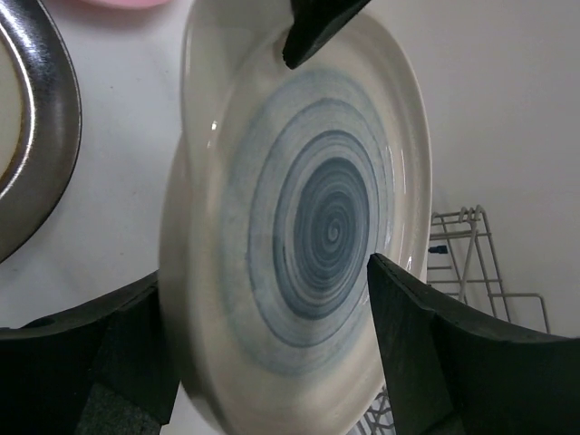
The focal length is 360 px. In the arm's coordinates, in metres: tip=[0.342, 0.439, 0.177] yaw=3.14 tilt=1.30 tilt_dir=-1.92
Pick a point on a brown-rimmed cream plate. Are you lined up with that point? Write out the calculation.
Brown-rimmed cream plate: at (27, 136)
Going straight down, the gripper lands at: (283, 260)
Error right in the picture ≈ -0.069 m
Error up in the picture ≈ 0.075 m
Picture right, in the arm's axes = (cos(yaw), sin(yaw)) = (cos(3.14), sin(3.14)) = (-1.000, 0.002)
Picture up, in the arm's axes = (-sin(yaw), cos(yaw)) = (-0.002, -1.000)
Move = error right * picture right + error up * picture up = -0.069 * (-1.000, 0.002) + 0.075 * (-0.002, -1.000) = (0.069, -0.075) m
New position = tip + move = (0.342, 0.439) + (0.069, -0.075) = (0.411, 0.364) m
Distance to move = sqrt(0.069^2 + (-0.075)^2) = 0.102 m
Lined up (within 0.02 m)? 0.102 >= 0.02, so no
